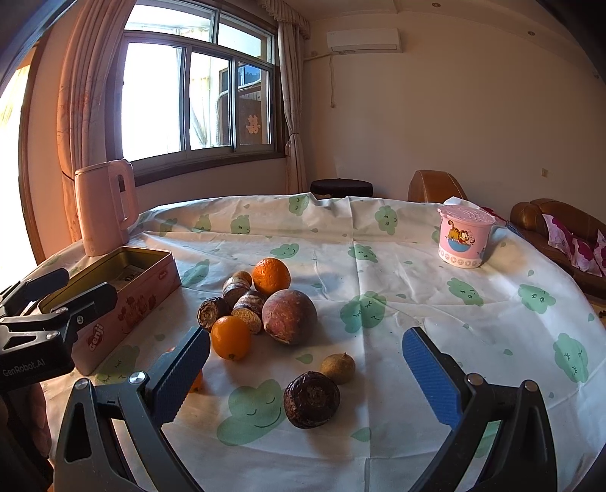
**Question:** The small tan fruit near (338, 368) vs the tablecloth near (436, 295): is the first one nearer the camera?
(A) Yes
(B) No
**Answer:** A

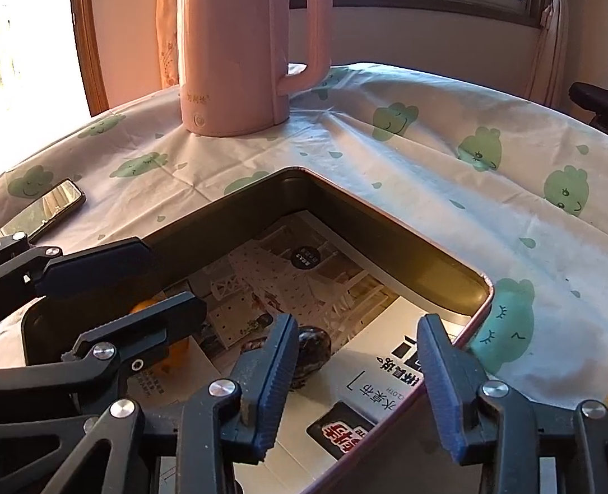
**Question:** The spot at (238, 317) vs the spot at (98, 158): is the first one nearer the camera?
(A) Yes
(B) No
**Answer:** A

